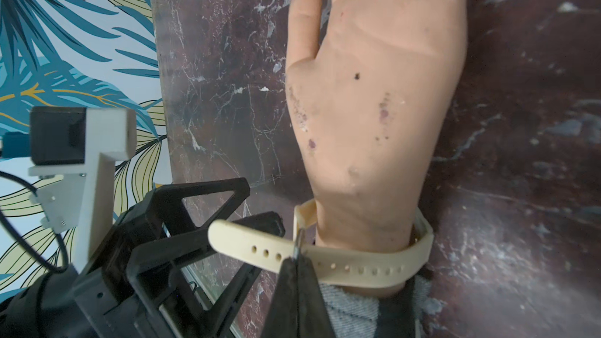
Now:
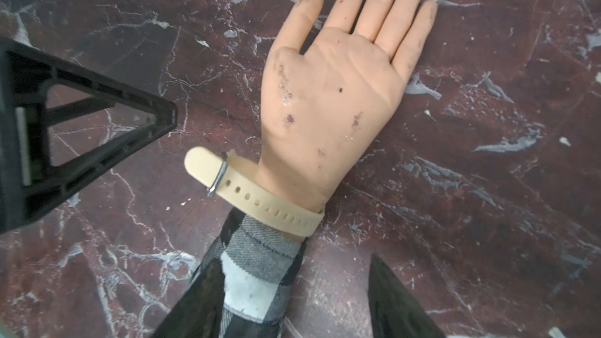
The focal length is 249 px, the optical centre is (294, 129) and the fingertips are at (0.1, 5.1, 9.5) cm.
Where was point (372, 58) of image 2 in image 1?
[385, 3]
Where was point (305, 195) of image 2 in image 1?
[358, 233]
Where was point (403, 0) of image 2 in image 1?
out of view
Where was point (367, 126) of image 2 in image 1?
[407, 108]
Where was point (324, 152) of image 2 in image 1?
[357, 172]
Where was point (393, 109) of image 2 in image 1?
[452, 53]
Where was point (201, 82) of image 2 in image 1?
[275, 125]
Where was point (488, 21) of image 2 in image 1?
out of view
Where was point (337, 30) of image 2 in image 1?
out of view
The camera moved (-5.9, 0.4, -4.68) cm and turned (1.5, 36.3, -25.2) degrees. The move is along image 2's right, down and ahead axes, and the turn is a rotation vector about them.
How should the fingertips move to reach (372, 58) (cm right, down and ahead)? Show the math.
Same point in image 1: (385, 3)
Lens distortion: small
Corrected for the turn = (385, 3) rotated by (-1.5, -36.3, 25.2) degrees = (267, 33)
Shift in x = 267 - 372 = -105 px
Pixels from centre = 267 - 294 = -27 px
Depth = (focal length * move right - pixels from centre * move ahead) / shift = (249 * (-5.9) - (-27) * (-4.68)) / (-105) = (-1469.1 - 126.36) / (-105) = -1595.46 / (-105) = 15.2 cm
Right of the camera: about 4.7 cm
Down from the camera: about -4.0 cm
From the fingertips = (right, down, depth) - fingertips = (4.7, -4.0, 15.2) - (0.1, 5.1, 9.5) = (4.6, -9.1, 5.7) cm
Between the fingers? no
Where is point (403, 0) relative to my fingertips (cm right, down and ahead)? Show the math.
Same point in image 1: out of view, so can't triangulate
Estimated depth: about 16.2 cm
Right of the camera: about 7.1 cm
Down from the camera: about -7.8 cm
From the fingertips = (right, down, depth) - fingertips = (7.1, -7.8, 16.2) - (0.1, 5.1, 9.5) = (7.0, -12.9, 6.7) cm
Between the fingers? no
